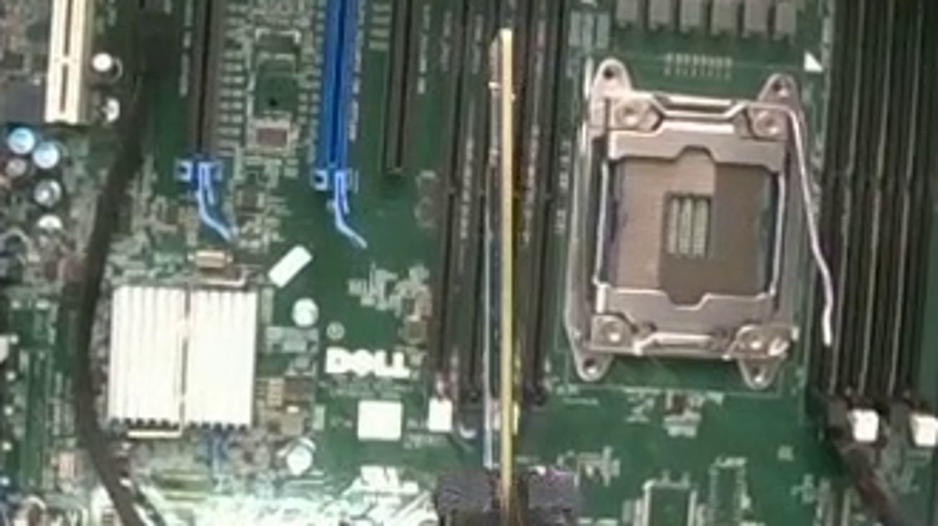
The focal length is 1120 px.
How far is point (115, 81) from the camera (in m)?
0.35
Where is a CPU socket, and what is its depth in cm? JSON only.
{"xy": [686, 214], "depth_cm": 36.2}
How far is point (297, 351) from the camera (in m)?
0.36
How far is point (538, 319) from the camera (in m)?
0.36
